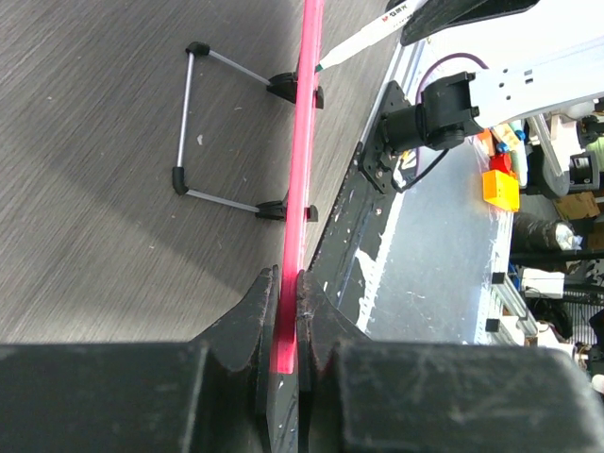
What is the distance between the camera and point (568,275)? No need to be exact.
366 cm.
How much distance separates the camera from point (62,276)? No need to be exact.
29 cm.
For the log: distance between point (568,275) and point (334,106)? No need to be exact.
392 cm.
